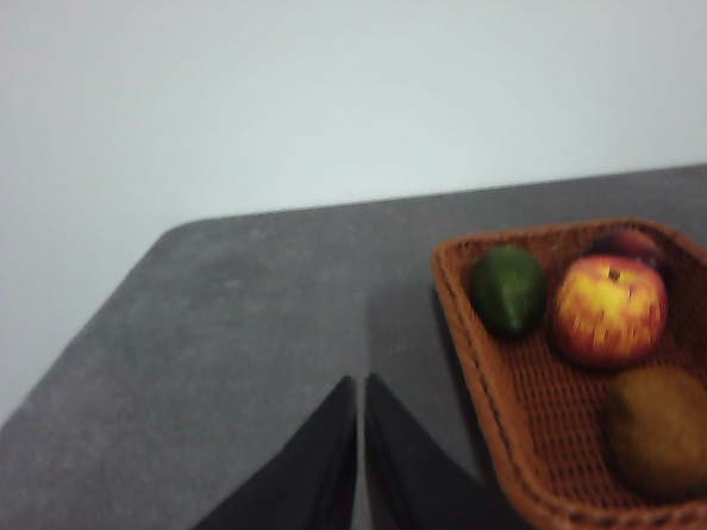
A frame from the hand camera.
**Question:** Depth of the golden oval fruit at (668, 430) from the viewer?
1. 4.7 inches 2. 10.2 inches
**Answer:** 2

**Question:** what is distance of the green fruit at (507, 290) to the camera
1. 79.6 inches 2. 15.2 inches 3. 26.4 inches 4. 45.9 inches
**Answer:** 2

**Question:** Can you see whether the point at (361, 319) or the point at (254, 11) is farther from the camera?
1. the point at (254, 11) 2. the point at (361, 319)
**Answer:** 1

